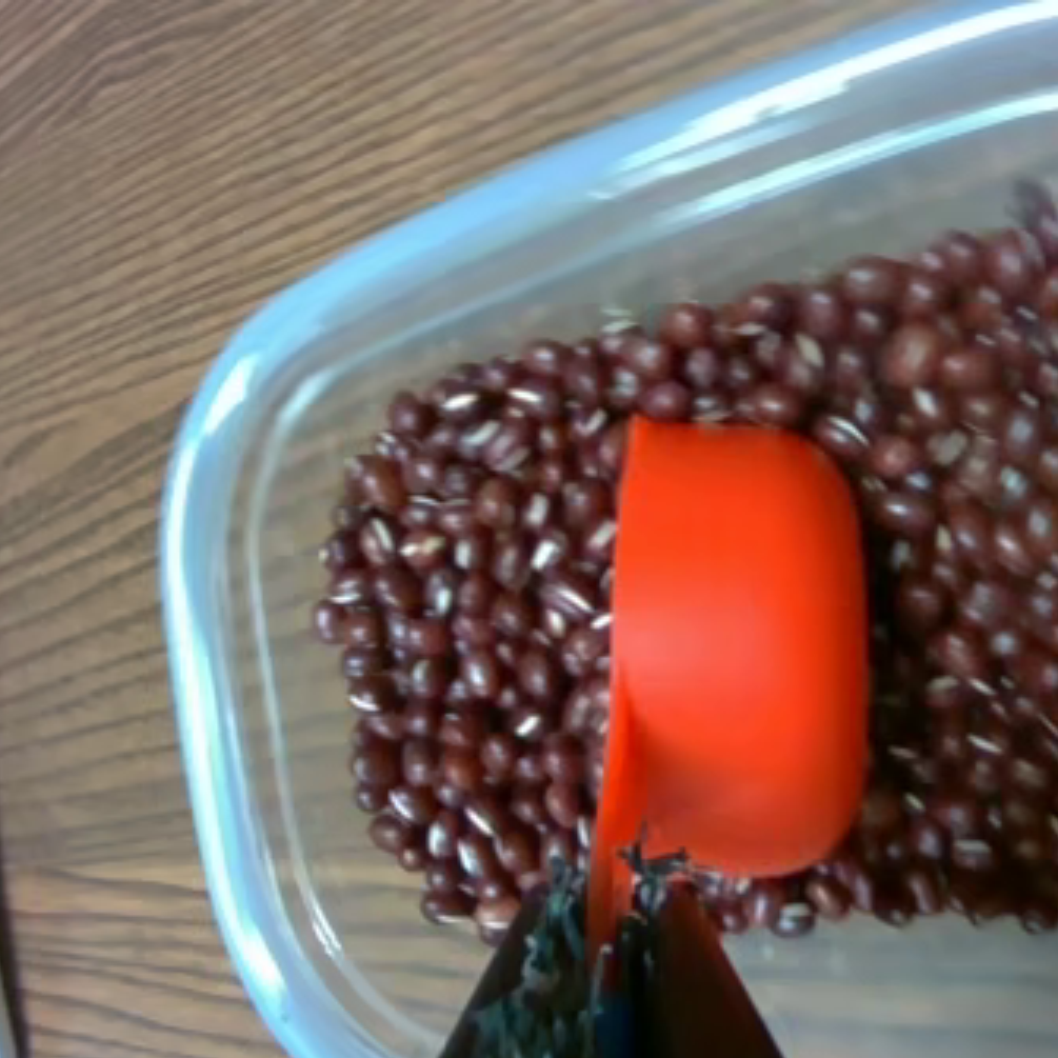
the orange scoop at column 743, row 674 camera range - 115 mm
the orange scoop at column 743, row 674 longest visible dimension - 54 mm
